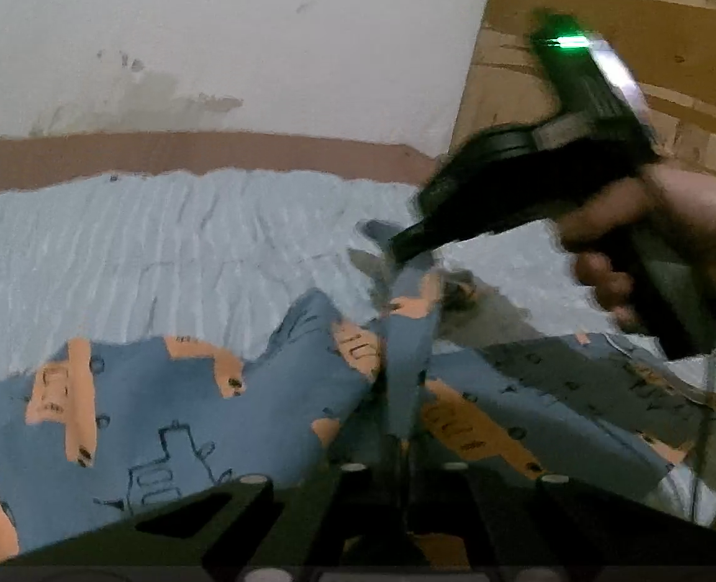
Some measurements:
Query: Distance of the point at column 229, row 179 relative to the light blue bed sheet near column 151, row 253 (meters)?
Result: 0.249 m.
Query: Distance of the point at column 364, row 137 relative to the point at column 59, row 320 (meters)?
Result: 1.365 m.
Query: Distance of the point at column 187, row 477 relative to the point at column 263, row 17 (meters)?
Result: 1.415 m.
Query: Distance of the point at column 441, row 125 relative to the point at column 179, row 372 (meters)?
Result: 1.535 m.
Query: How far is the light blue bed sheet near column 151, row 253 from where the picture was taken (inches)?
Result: 16.0 in.
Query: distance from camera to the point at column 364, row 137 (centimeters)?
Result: 151.9 cm.
